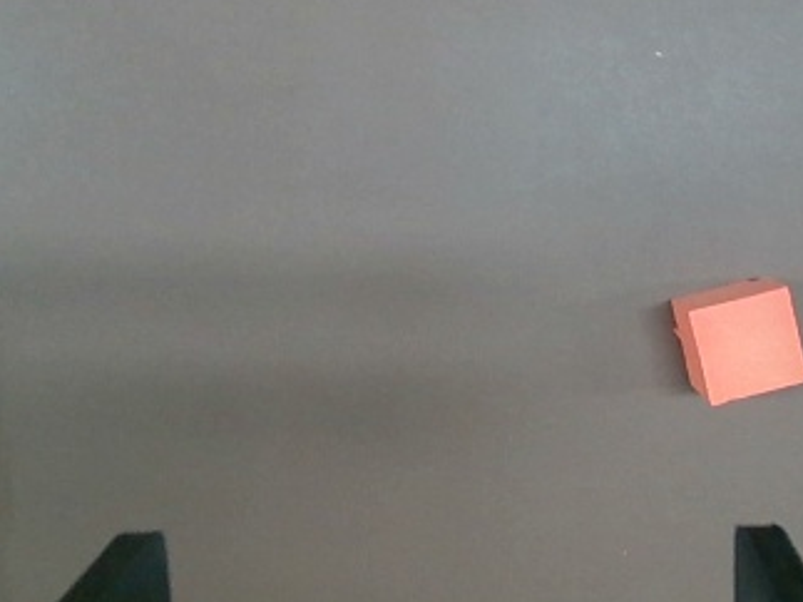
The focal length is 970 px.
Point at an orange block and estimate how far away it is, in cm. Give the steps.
Position in the image: (737, 329)
Edges: (685, 354), (796, 327)
Apparent span = sqrt((796 - 685)**2 + (354 - 327)**2) = 114 px
True span ~ 6.7 cm
Depth = focal length * true span / apparent span = 970 * 6.7 / 114 = 57.0 cm
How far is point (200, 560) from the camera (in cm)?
62.9
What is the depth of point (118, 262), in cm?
62.1
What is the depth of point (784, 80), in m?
0.618
